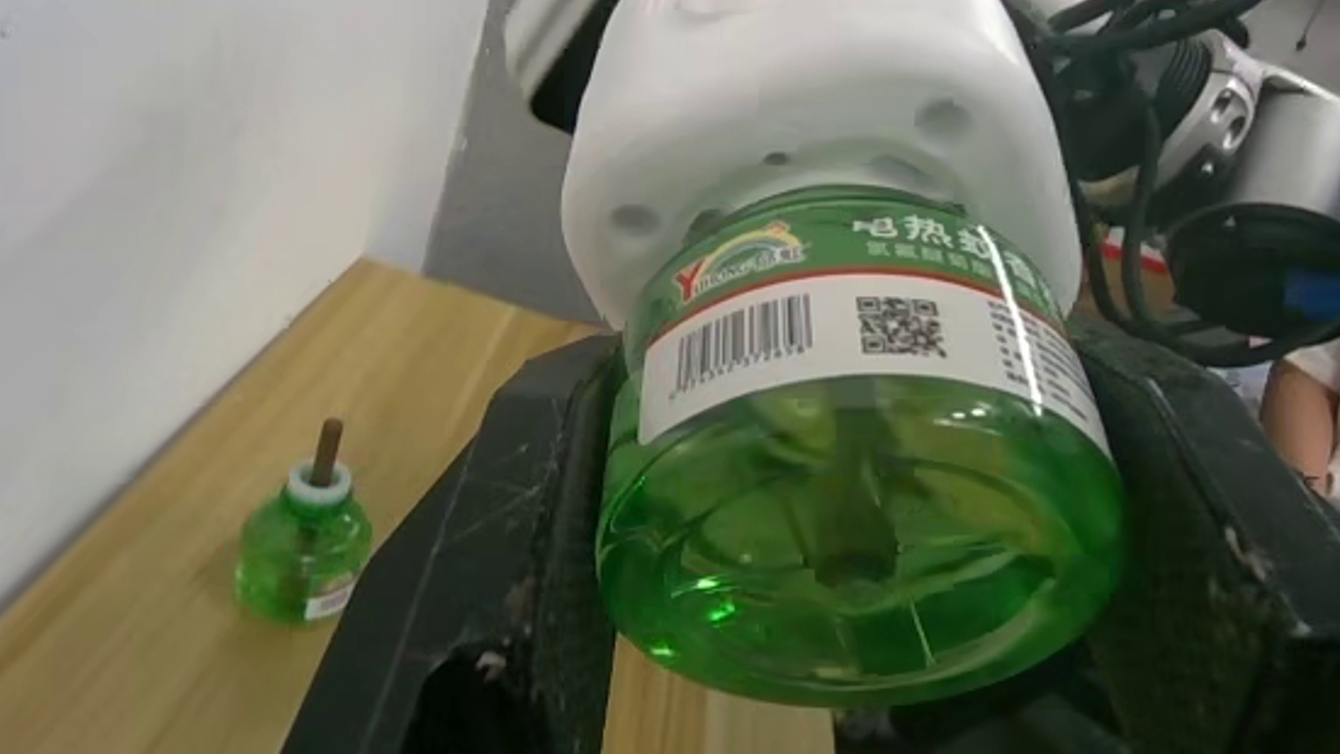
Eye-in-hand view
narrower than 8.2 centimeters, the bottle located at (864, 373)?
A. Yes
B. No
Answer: A
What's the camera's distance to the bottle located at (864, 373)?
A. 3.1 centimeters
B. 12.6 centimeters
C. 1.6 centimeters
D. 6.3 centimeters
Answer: D
